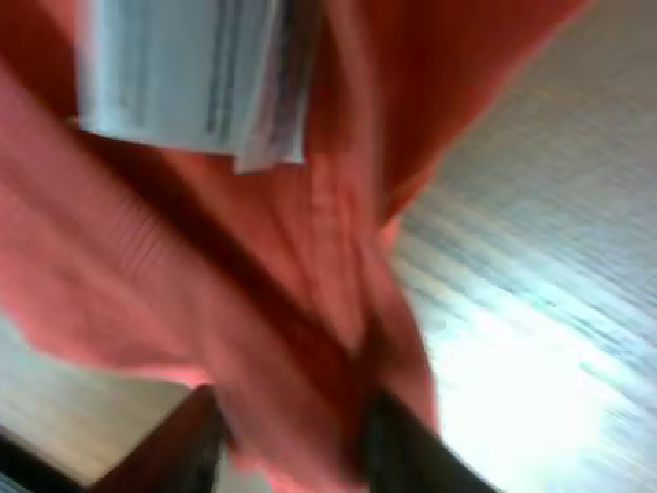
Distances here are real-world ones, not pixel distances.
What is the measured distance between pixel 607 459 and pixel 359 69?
0.164 metres

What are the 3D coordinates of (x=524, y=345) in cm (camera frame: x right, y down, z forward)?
(6.6, 3.3, 15.5)

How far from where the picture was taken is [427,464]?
6.2cm

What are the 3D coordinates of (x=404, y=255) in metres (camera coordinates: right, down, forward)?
(0.025, 0.003, 0.151)

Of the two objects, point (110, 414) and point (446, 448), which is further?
point (110, 414)

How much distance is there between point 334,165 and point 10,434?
36.3 cm

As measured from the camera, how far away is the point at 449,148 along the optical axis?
0.130 meters

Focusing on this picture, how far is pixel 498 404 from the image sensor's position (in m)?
0.171

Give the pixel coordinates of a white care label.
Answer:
(190, 69)

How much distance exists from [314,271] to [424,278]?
0.041 m

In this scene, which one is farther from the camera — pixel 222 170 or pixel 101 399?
pixel 101 399

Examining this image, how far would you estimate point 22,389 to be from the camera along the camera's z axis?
0.916 feet

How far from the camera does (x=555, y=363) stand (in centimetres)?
15.5

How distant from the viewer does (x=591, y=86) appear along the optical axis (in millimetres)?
114

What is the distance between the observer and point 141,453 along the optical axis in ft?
0.201

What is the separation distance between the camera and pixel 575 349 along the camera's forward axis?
0.151 metres

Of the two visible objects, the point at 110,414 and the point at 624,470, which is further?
the point at 110,414

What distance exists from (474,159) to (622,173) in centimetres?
3.6
